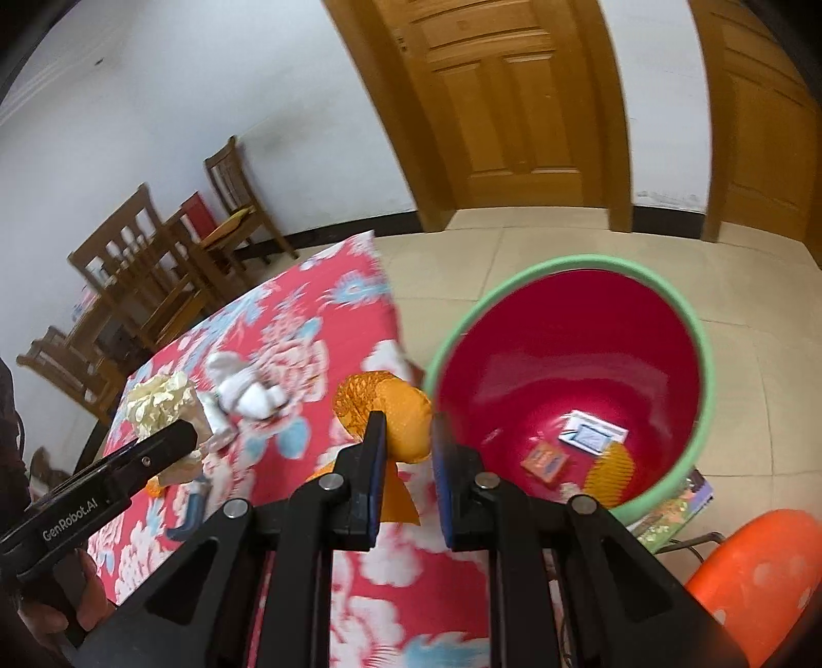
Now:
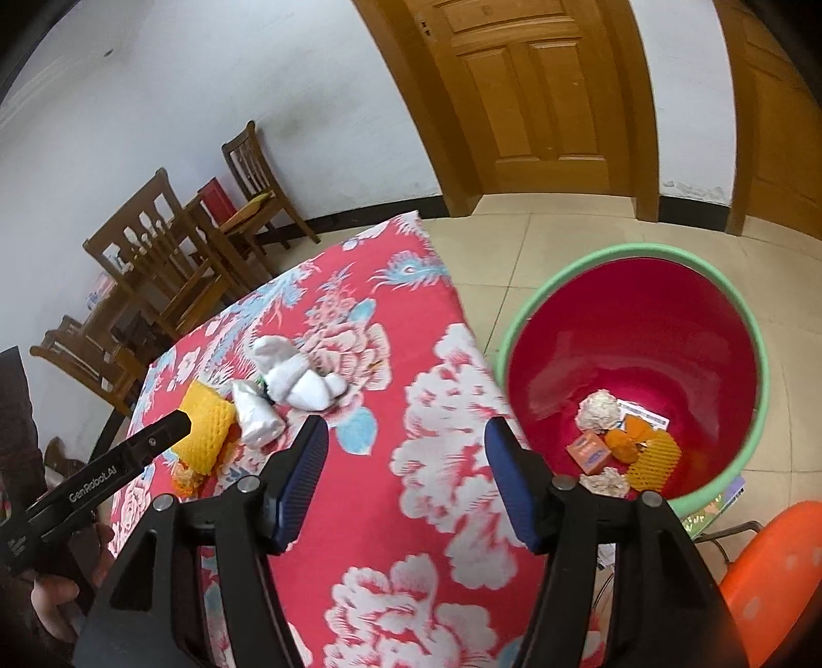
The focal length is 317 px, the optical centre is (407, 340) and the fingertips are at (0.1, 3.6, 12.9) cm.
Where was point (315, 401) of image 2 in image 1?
[260, 411]
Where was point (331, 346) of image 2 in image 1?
[280, 361]
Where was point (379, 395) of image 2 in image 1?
[314, 406]
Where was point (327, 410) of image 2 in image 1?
[269, 419]
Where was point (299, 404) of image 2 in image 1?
[246, 414]
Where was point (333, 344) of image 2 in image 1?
[281, 359]
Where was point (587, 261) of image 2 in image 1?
[526, 274]
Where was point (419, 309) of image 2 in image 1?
[357, 326]
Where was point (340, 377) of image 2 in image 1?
[282, 390]
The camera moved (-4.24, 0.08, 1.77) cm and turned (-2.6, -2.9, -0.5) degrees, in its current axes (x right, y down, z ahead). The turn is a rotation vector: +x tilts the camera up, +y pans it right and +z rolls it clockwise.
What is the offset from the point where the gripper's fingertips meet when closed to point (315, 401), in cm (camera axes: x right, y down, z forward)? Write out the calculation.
In image 1: (260, 411)
Lens distortion: too large to triangulate
Estimated depth ~ 23.0 cm
Right of the camera ~ -7.0 cm
Down from the camera ~ 4.6 cm
From the fingertips = (right, down, depth) - fingertips = (-7.0, 4.6, 23.0) - (0.1, 3.6, 12.9) = (-7.1, 1.0, 10.1) cm
Is that point where the fingertips would close? no
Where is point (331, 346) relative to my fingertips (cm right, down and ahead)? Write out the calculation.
In image 1: (280, 361)
Lens distortion: too large to triangulate
Estimated depth ~ 29.4 cm
Right of the camera ~ -7.2 cm
Down from the camera ~ 0.5 cm
From the fingertips = (right, down, depth) - fingertips = (-7.2, 0.5, 29.4) - (0.1, 3.6, 12.9) = (-7.3, -3.1, 16.5) cm
Is that point where the fingertips would close? no
